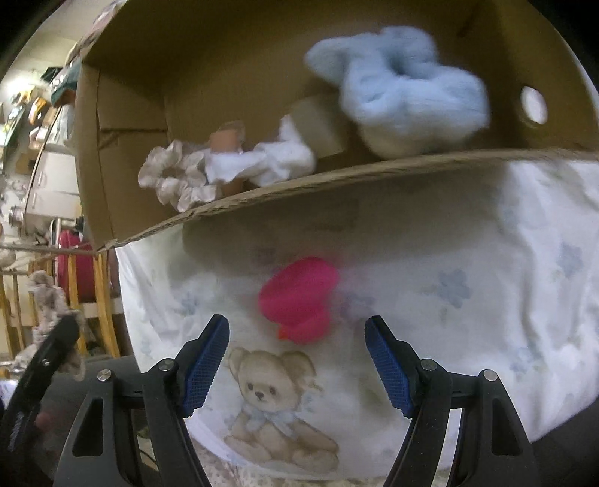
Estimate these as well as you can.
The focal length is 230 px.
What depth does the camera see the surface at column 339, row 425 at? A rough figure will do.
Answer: Maybe 13cm.
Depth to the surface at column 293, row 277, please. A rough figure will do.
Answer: Roughly 12cm from the viewpoint.
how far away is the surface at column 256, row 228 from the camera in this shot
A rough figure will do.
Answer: 16cm, roughly.
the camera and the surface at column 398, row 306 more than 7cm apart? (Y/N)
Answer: Y.
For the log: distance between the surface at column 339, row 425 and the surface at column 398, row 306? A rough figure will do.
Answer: 9cm or so.
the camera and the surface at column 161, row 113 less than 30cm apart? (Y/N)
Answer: Y.
